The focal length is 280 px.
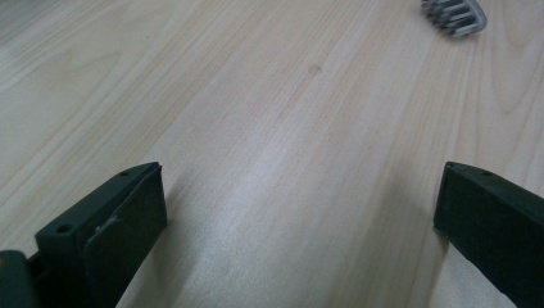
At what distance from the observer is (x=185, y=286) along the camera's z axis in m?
0.09

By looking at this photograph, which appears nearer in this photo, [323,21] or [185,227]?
[185,227]

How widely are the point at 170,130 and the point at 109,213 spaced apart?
5.6 centimetres

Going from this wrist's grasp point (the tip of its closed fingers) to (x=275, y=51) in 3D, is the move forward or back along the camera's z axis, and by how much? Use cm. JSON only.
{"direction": "forward", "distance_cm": 2.1}

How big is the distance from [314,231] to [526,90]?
0.12 m

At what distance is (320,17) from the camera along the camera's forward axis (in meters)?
0.15

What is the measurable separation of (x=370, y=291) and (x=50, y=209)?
11.3 cm

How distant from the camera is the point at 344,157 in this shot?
109mm

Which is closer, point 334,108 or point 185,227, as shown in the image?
point 185,227

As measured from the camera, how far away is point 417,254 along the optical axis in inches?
3.66

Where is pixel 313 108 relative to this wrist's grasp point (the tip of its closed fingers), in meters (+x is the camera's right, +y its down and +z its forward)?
(0.008, -0.027, 0.006)

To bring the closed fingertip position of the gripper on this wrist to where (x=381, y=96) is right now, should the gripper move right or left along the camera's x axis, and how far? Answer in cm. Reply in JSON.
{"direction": "right", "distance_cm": 3.9}

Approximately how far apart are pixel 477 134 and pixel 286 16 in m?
0.11

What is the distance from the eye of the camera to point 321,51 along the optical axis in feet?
0.44

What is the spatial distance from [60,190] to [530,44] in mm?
221

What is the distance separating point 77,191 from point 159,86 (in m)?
0.05

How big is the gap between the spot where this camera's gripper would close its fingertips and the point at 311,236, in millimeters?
28

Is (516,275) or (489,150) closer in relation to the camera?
(516,275)

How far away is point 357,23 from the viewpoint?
14.5 cm

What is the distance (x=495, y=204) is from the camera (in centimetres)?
6.6

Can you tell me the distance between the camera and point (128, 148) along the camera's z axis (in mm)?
110

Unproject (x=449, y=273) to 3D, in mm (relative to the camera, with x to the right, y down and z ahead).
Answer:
(58, 39, 90)

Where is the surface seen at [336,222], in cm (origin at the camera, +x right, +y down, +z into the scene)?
(2.3, 2.4, 9.8)

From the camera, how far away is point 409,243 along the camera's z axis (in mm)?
95

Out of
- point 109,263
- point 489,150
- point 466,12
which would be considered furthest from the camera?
point 466,12

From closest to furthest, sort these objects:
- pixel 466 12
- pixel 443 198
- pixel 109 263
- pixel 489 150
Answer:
pixel 109 263 < pixel 443 198 < pixel 489 150 < pixel 466 12

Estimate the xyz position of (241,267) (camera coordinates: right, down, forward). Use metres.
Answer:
(-0.010, 0.037, 0.091)
